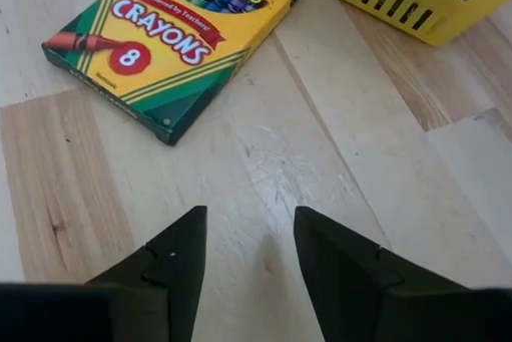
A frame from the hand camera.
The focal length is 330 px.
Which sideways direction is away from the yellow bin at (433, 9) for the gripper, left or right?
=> left
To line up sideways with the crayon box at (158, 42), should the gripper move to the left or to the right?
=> left
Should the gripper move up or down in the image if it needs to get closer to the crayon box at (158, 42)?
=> up
